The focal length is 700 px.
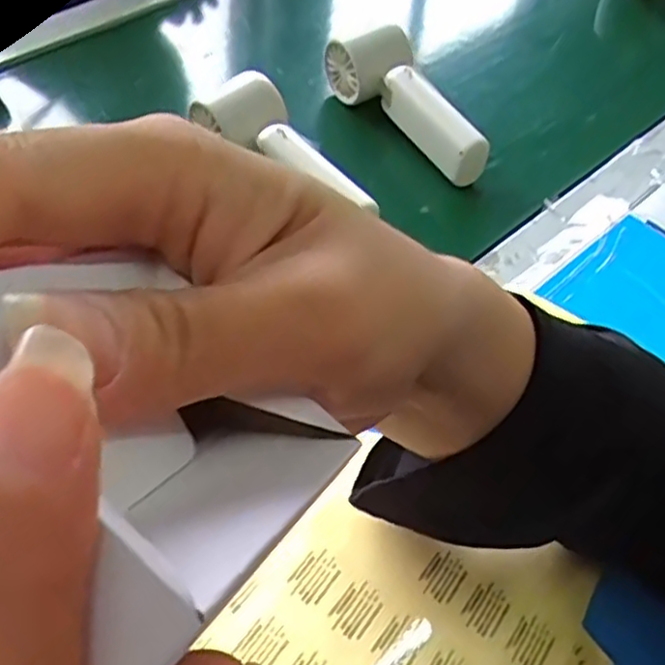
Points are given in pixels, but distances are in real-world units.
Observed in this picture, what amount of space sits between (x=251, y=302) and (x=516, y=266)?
39.3cm

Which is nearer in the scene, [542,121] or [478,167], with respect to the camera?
[478,167]

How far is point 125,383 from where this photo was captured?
10.5 centimetres

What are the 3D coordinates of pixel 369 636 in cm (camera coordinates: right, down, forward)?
(1.6, 13.0, 30.0)

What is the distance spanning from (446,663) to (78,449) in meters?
0.27

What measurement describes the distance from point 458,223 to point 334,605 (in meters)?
0.34

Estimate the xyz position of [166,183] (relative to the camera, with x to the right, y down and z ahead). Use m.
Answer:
(-0.029, -0.026, 0.123)

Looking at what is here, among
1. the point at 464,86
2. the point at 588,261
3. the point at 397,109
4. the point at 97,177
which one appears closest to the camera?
the point at 97,177

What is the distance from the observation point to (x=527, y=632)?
1.020 ft

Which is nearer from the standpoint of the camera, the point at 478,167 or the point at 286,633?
the point at 286,633

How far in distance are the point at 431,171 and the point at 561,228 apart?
0.11m

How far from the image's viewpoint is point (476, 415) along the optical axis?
0.659 feet

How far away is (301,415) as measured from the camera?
132 millimetres

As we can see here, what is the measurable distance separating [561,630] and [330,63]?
0.45 meters

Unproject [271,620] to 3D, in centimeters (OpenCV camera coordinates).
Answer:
(-2.6, 12.3, 30.1)

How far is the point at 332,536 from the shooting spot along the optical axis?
323 mm

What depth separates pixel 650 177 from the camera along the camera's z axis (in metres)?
0.55

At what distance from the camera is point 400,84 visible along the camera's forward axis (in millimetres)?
543

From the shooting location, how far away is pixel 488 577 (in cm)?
32.3

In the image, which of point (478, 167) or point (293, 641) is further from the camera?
point (478, 167)

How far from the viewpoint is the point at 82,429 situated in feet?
0.25

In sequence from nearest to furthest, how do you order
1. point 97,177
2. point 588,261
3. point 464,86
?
point 97,177 → point 588,261 → point 464,86
